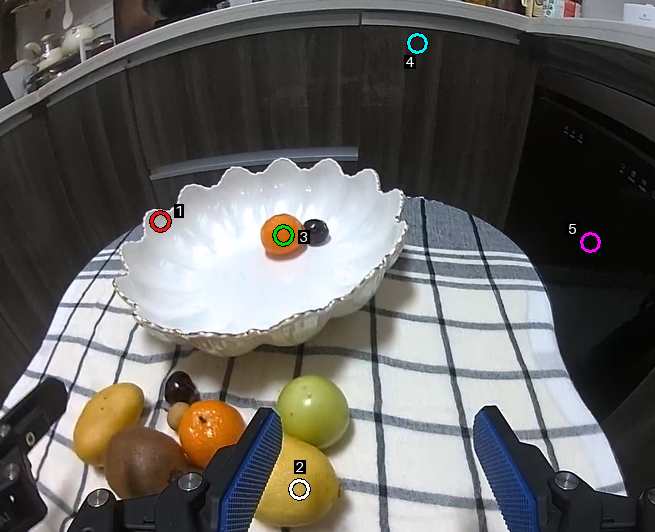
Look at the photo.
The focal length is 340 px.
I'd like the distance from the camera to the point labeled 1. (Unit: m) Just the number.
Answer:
0.365
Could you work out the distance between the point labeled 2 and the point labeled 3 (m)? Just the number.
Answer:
0.250
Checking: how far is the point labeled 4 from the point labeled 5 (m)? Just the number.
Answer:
0.543
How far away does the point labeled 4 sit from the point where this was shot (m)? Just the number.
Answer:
0.631
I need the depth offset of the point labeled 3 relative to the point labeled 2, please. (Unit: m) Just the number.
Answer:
0.205
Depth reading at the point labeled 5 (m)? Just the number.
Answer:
0.456
